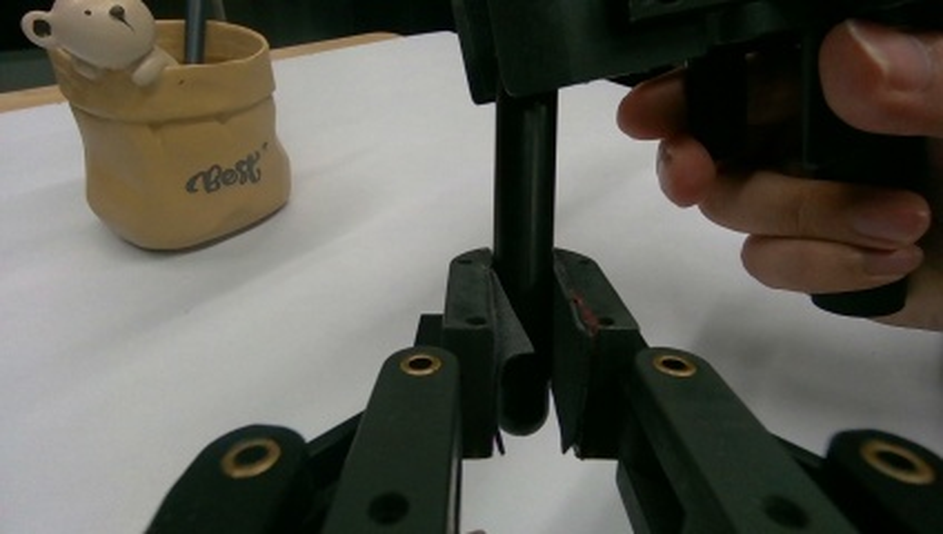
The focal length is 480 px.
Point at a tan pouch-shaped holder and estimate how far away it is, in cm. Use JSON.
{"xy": [187, 172], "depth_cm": 19.1}
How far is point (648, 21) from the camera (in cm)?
8.7
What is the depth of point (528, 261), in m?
0.08
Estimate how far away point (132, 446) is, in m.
0.14
